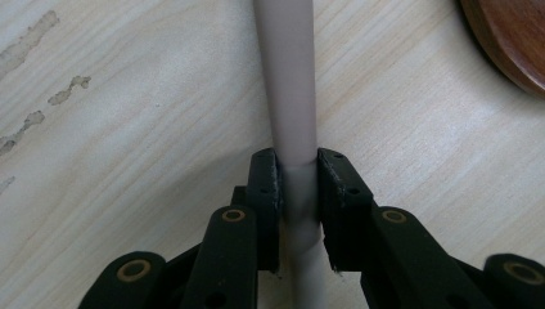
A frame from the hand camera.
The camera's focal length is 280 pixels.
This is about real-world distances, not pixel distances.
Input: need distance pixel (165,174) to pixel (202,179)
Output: Around 0.015 m.
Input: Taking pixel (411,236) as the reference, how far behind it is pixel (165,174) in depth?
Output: Around 0.049 m.
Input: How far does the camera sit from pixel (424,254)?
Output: Around 0.057 m.
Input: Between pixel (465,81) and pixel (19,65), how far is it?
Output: Around 0.178 m.
